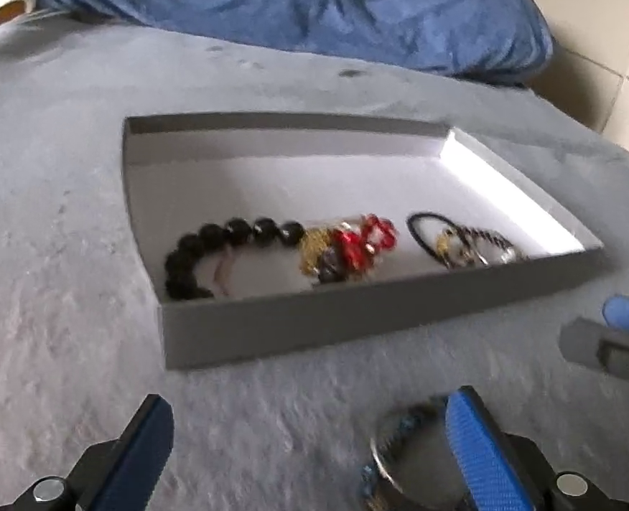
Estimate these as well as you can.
Of the two, the surface at (251, 51) and the surface at (322, 321), which one is farther back? Answer in a sentence.
Answer: The surface at (251, 51) is farther.
Of the surface at (569, 176) and the surface at (342, 478), which is a longer way from the camera? Answer in a sentence.
Answer: I think the surface at (569, 176).
How far does the surface at (251, 51) sit from the surface at (263, 258) in centimeters? Round it. Tell me briefly.
Answer: Straight line: 59 centimetres.
How far is the surface at (374, 484) from where the picture was taken in centimeters? Round it. Tell me briefly.
Answer: About 14 centimetres.
